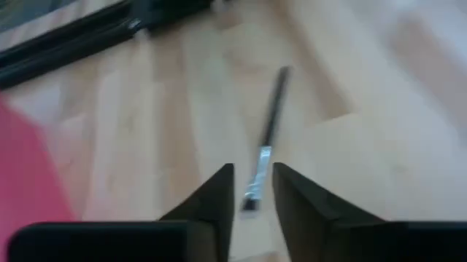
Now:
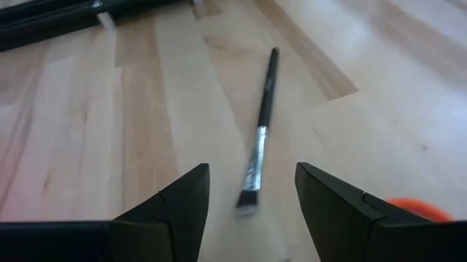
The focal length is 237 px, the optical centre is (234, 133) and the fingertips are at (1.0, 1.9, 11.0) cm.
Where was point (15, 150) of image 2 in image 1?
[87, 154]
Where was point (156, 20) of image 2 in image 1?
[184, 31]
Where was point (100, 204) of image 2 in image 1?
[148, 201]
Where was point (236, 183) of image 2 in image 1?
[243, 192]
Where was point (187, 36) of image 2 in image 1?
[211, 49]
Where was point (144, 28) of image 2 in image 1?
[174, 40]
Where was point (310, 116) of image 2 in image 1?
[309, 135]
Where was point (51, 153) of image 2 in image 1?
[111, 158]
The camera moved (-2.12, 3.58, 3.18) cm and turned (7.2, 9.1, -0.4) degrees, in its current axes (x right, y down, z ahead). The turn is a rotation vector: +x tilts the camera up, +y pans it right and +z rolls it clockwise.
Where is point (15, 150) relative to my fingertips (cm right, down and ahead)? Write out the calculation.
In image 1: (87, 154)
Lens distortion: small
Without the rotation = (87, 154) rotated by (-7.2, -9.1, 0.4) degrees = (24, 188)
Disparity in y = 188 - 150 = 38 px
Pixels from centre = 188 - 133 = 55 px
Depth = (focal length · move down - pixels from centre · move ahead) / disparity = (237 · 3.58 - 55 · 3.18) / 38 = (848.46 - 174.9) / 38 = 673.56 / 38 = 17.7 cm
Right of the camera ≈ -16.6 cm
Down from the camera ≈ 1.3 cm
From the fingertips = (right, down, depth) - fingertips = (-16.6, 1.3, 17.7) - (1.0, 1.9, 11.0) = (-17.6, -0.6, 6.7) cm
Would the fingertips close on that exact spot? no
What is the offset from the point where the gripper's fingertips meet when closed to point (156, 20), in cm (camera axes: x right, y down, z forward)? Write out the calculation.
In image 1: (184, 31)
Lens distortion: small
Without the rotation = (184, 31) rotated by (-7.2, -9.1, 0.4) degrees = (147, 60)
Disparity in y = 60 - 20 = 40 px
Pixels from centre = 60 - 133 = -73 px
Depth = (focal length · move down - pixels from centre · move ahead) / disparity = (237 · 3.58 - (-73) · 3.18) / 40 = (848.46 - (-232.14)) / 40 = 1080.6 / 40 = 27.0 cm
Right of the camera ≈ -9.0 cm
Down from the camera ≈ -13.1 cm
From the fingertips = (right, down, depth) - fingertips = (-9.0, -13.1, 27.0) - (1.0, 1.9, 11.0) = (-10.0, -15.0, 16.0) cm
Would the fingertips close on that exact spot? no
